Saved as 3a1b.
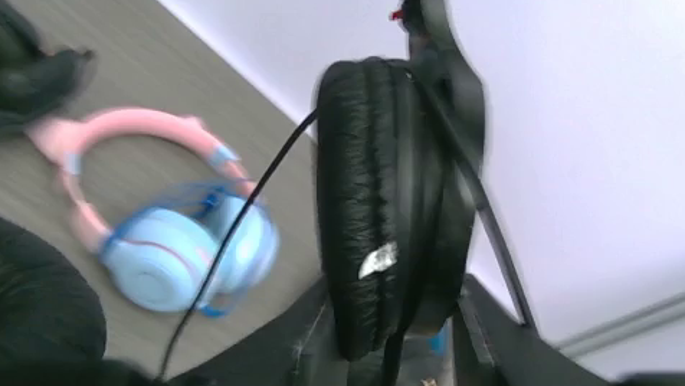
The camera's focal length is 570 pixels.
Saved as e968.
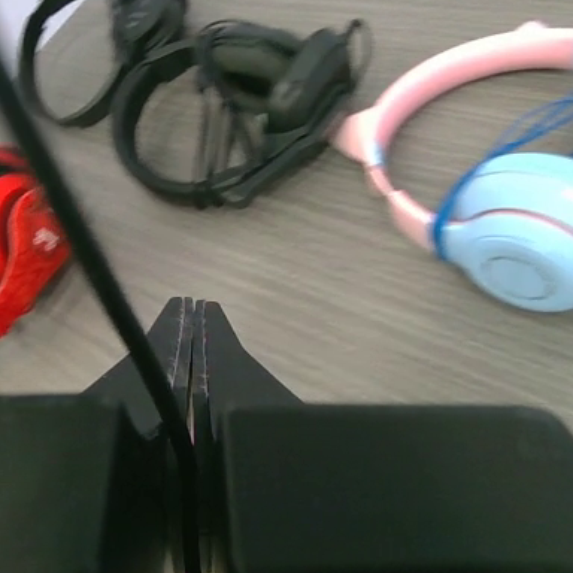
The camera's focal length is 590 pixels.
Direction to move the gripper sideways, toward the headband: right.
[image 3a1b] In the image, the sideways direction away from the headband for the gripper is right.
